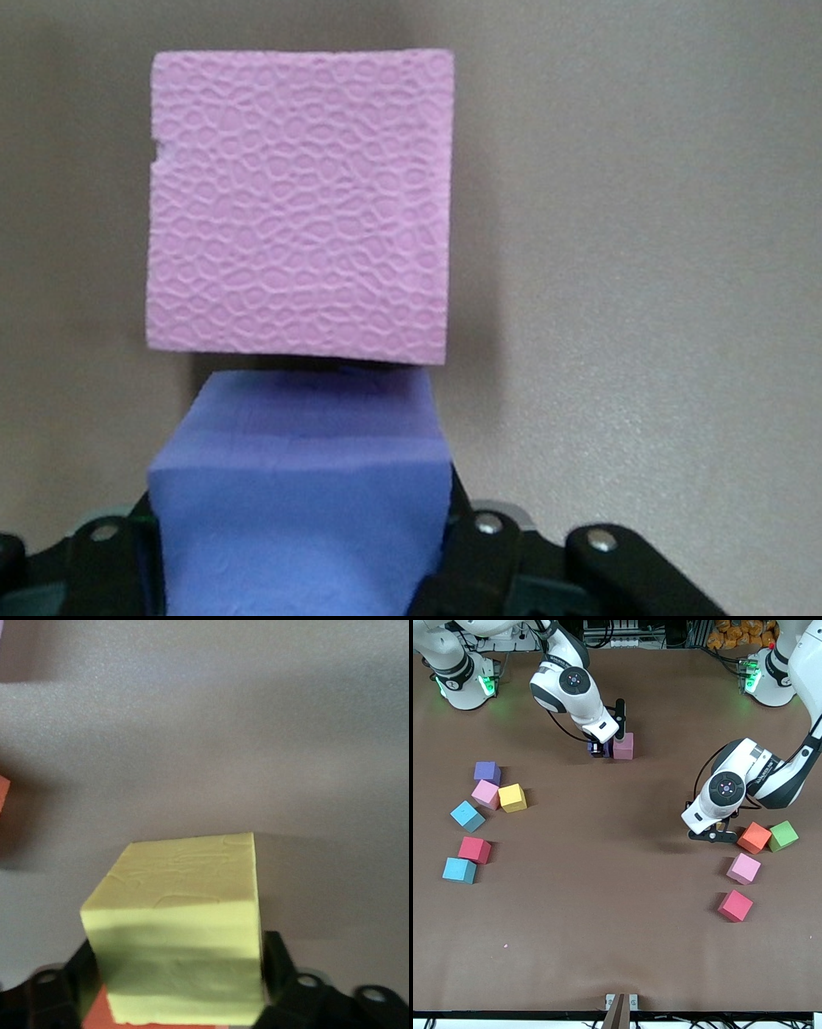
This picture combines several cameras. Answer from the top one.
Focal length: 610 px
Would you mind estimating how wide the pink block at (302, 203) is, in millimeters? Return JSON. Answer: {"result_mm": 60}
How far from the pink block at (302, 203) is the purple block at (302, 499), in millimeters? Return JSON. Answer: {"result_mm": 58}
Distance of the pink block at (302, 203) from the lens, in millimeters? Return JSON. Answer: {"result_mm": 118}
